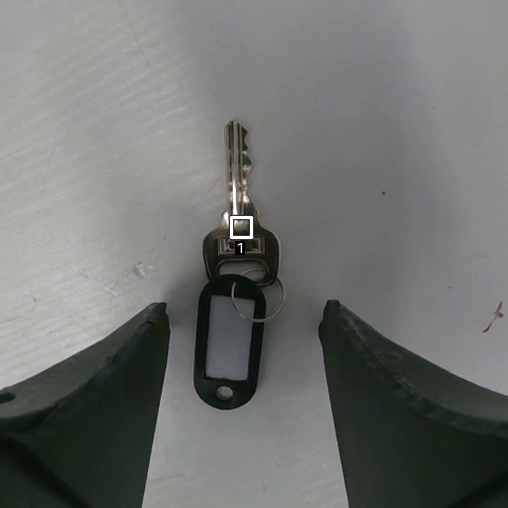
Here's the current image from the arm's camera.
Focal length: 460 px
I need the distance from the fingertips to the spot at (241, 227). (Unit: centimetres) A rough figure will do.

3 centimetres

